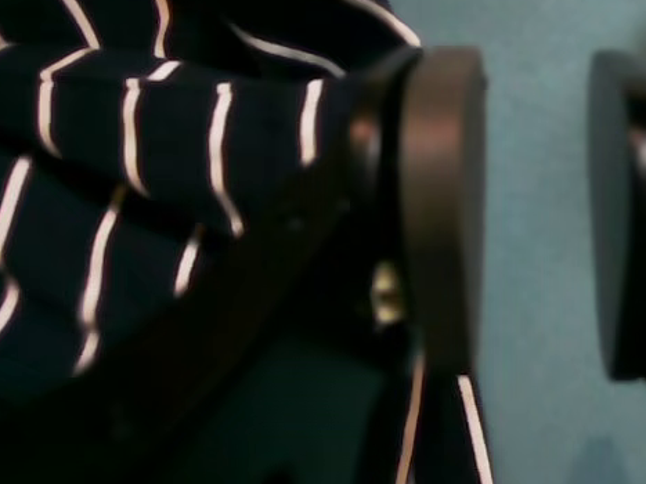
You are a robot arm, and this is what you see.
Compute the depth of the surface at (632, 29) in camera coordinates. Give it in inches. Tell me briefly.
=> From the lens, the surface at (632, 29) is about 7.6 in away.
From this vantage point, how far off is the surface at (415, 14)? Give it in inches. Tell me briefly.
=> Relative to the camera, the surface at (415, 14) sits at a depth of 8.7 in.
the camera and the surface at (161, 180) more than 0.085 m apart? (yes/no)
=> Yes.
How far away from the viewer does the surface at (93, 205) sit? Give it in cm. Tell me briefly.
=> Looking through the camera, the surface at (93, 205) is about 21.8 cm away.
